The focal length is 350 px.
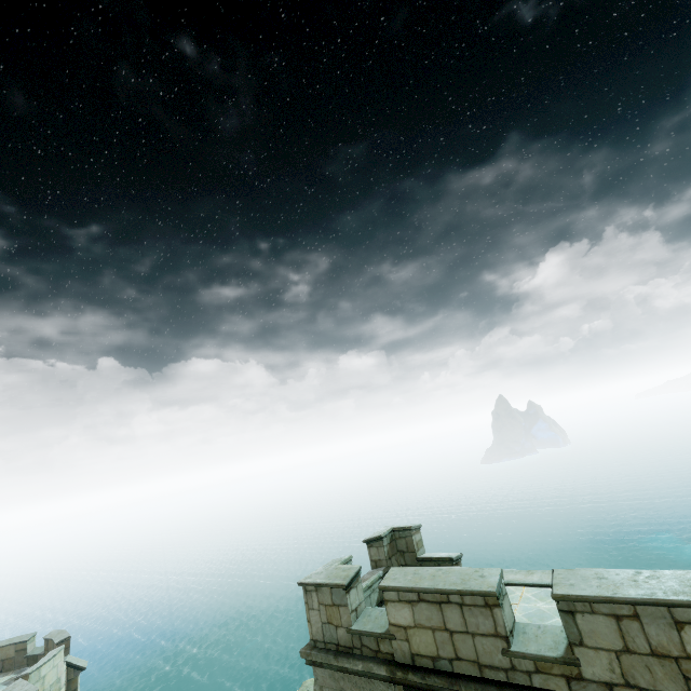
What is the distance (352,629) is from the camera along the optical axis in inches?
269

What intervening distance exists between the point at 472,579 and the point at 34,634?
2934cm

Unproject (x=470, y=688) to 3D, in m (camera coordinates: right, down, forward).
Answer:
(1.96, 5.38, 5.42)

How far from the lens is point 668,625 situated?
435cm

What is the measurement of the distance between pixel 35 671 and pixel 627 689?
2440 cm

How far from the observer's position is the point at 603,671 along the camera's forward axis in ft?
15.3

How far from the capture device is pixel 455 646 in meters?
5.74

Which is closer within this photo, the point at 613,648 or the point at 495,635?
the point at 613,648

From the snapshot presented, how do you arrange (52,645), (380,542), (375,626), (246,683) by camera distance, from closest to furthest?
(375,626) < (380,542) < (52,645) < (246,683)

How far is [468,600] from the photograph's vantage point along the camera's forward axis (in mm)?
5707

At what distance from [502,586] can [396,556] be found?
471 centimetres

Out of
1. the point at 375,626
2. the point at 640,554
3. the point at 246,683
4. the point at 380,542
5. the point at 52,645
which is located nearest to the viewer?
the point at 375,626

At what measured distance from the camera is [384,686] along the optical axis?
6359mm

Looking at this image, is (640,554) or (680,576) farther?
(640,554)

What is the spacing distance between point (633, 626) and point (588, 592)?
20.7 inches

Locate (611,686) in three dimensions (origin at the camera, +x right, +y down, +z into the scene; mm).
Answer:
(3539, 4529, 4594)

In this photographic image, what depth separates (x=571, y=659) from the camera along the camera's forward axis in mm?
4832

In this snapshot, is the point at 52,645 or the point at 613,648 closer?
the point at 613,648

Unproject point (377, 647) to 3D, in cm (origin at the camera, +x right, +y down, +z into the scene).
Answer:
(60, 571, 654)

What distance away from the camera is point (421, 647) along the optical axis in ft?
19.8

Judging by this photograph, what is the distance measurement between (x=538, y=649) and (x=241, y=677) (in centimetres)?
7092

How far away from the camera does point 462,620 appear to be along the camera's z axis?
5719 mm

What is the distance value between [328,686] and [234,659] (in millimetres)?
69047
